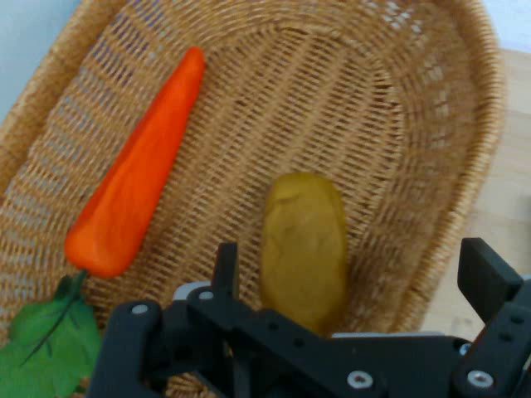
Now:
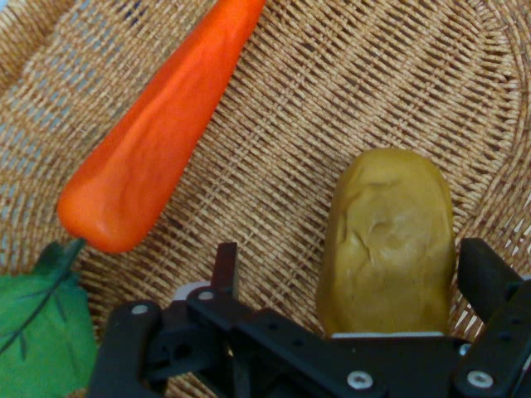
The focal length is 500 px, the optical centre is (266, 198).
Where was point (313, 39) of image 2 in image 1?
[244, 97]
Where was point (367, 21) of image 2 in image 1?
[283, 77]
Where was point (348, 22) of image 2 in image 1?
[268, 80]
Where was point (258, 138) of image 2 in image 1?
[211, 178]
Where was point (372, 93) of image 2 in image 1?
[293, 131]
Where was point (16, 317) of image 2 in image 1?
[42, 330]
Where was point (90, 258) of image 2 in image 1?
[96, 285]
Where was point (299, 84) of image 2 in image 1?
[237, 132]
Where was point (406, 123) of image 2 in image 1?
[321, 150]
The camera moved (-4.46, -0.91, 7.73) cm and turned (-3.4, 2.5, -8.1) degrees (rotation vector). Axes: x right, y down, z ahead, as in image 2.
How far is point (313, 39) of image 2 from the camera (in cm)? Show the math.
Same point in image 1: (244, 97)
Lens distortion: small
Corrected for the turn = (244, 97) rotated by (3.4, -2.5, 8.1) degrees = (239, 62)
Disparity in x = 239 - 313 = -74 px
Pixels from centre = 239 - 266 = -27 px
Depth = (focal length × move right - pixels from centre × move ahead) / disparity = (500 × (-4.46) - (-27) × 7.73) / (-74) = (-2230 - (-208.71)) / (-74) = -2021.29 / (-74) = 27.3 cm
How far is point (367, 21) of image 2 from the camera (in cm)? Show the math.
Same point in image 1: (283, 77)
Lens distortion: small
Corrected for the turn = (283, 77) rotated by (3.4, -2.5, 8.1) degrees = (281, 48)
Disparity in x = 281 - 367 = -86 px
Pixels from centre = 281 - 266 = 15 px
Depth = (focal length × move right - pixels from centre × move ahead) / disparity = (500 × (-4.46) - 15 × 7.73) / (-86) = (-2230 - 115.95) / (-86) = -2345.95 / (-86) = 27.3 cm
